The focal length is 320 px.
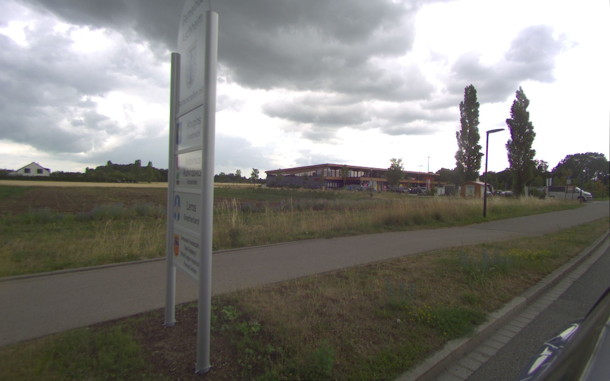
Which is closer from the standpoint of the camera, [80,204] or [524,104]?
[80,204]

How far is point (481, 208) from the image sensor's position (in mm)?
15145

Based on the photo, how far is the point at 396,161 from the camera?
6183 cm

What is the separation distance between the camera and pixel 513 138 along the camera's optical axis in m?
45.6

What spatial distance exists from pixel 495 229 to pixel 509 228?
0.66 m

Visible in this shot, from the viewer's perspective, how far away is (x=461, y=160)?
51343 mm

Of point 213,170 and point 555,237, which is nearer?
point 213,170

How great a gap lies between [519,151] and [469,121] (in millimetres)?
8992

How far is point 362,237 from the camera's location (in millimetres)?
8773

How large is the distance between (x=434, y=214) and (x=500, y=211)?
6.82m

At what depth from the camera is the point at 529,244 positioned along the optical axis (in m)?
7.51

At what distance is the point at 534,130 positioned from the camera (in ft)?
145

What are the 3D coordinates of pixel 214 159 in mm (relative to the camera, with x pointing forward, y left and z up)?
(2318, 637, 195)

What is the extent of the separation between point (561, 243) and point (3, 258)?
12.0 metres

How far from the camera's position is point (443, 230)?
10538 millimetres

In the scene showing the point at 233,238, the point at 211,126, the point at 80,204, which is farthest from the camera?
the point at 80,204

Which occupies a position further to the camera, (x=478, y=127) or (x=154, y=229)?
(x=478, y=127)

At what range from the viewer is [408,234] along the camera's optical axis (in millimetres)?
9527

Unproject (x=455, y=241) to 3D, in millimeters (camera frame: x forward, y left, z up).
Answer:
(8084, -3959, -1338)

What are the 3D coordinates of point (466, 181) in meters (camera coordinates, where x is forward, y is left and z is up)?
(43.20, -22.64, 0.75)

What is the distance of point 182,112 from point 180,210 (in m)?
15.8

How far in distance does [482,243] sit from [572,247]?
6.36 feet

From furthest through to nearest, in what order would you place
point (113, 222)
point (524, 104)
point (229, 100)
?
point (524, 104) → point (113, 222) → point (229, 100)
